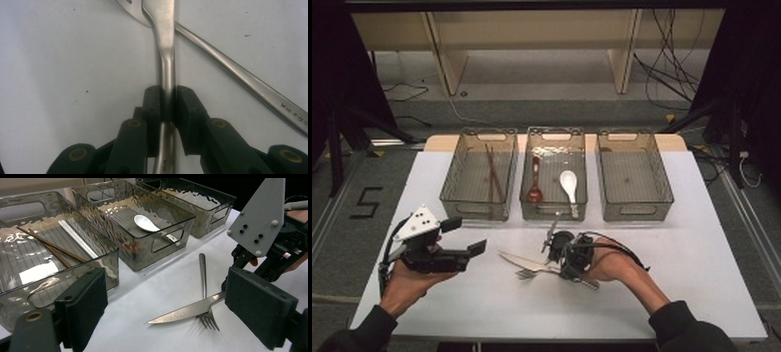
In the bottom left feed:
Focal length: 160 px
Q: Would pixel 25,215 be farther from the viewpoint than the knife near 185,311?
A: yes
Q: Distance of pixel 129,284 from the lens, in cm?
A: About 27.1 centimetres.
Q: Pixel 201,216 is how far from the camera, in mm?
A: 363 millimetres, roughly.
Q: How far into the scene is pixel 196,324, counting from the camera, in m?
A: That's 0.230 metres.
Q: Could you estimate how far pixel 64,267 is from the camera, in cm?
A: It's 28.1 centimetres away.
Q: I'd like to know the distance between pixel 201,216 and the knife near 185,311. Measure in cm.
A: Around 22.8 centimetres.
